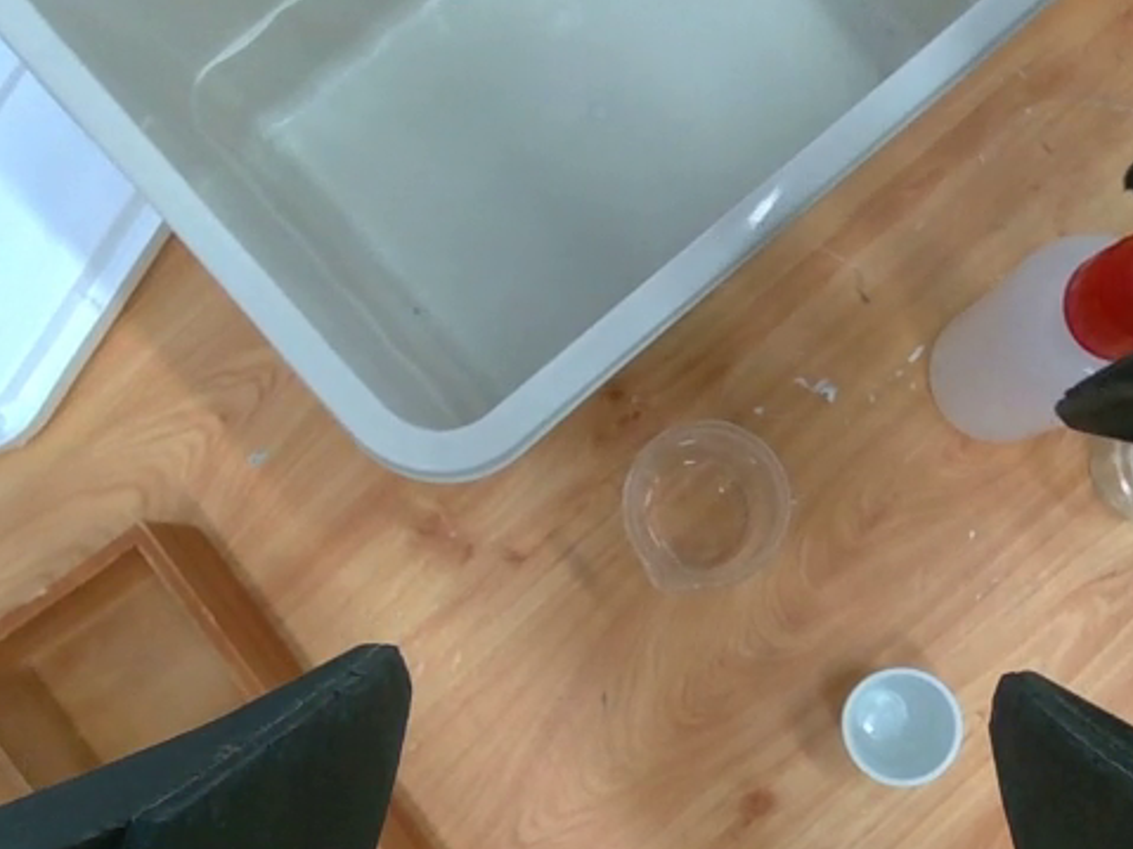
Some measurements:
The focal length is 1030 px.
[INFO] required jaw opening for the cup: 1.8 in.
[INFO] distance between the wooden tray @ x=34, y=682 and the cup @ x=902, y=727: 13.4 in.
